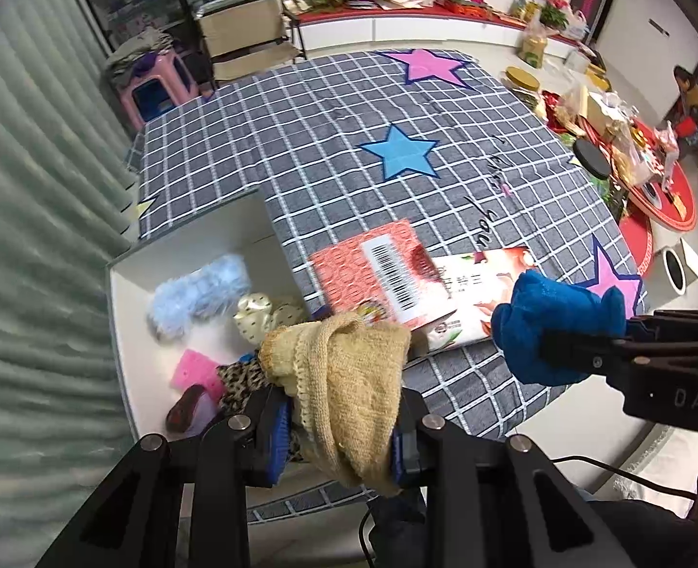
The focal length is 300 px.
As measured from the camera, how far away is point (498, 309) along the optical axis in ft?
0.471

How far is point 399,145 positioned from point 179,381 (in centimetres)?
45.1

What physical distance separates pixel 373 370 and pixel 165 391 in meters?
0.309

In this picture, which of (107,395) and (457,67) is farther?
(107,395)

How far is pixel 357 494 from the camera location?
0.836 ft

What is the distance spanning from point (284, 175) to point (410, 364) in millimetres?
309

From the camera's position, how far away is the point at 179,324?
0.957 ft

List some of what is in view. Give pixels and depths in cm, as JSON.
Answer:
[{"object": "floppy tan knitted cloth", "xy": [347, 376], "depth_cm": 8.6}, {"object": "open white box", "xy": [124, 309], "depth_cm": 26.1}, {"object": "cream spotted bow", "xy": [258, 313], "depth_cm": 27.6}, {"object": "leopard-print cloth", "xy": [238, 380], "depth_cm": 23.4}, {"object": "barcode", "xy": [380, 275], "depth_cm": 19.4}, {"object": "worktop", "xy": [323, 145], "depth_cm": 42.6}]

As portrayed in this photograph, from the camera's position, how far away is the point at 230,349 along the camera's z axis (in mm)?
315

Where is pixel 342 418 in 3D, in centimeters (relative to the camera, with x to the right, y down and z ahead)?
(-0.1, 3.9, 8.0)

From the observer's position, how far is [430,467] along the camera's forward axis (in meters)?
0.065

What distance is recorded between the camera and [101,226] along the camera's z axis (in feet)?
2.629

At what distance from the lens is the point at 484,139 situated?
1.446 feet

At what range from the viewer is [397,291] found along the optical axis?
19.0 cm

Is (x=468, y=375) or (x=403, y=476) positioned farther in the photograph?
(x=468, y=375)

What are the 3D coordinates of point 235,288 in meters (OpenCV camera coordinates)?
(-0.123, 0.005, 0.306)

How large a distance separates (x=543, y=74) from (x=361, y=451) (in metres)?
2.718

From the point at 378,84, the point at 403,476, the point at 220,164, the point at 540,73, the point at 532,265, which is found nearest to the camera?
the point at 403,476
